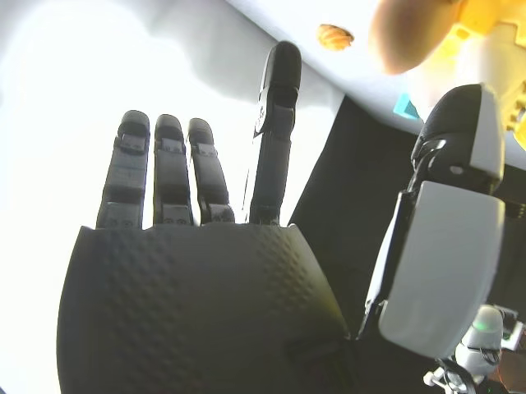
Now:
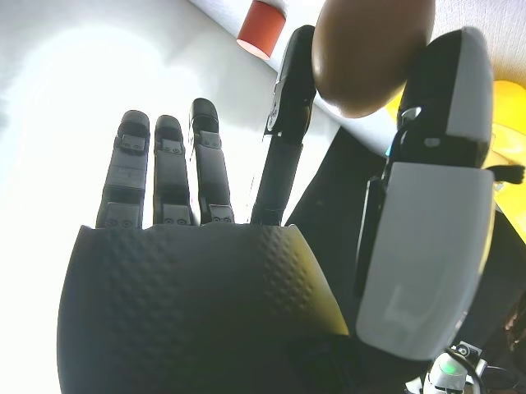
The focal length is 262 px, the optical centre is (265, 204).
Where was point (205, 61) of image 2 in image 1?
[190, 30]
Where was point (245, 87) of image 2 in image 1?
[235, 55]
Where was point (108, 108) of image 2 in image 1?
[92, 85]
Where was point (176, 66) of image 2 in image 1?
[159, 37]
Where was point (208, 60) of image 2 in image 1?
[193, 28]
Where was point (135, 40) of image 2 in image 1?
[113, 12]
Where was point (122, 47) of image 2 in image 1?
[100, 20]
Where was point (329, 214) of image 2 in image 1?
[341, 190]
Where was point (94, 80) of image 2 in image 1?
[75, 56]
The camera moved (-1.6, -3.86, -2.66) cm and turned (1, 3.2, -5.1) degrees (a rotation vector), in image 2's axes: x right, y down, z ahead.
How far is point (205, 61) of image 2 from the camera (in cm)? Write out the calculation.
In image 1: (190, 30)
Lens distortion: too large to triangulate
Estimated depth ≈ 41.0 cm
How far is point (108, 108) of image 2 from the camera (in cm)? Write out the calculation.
In image 1: (92, 85)
Lens distortion: too large to triangulate
Estimated depth ≈ 34.3 cm
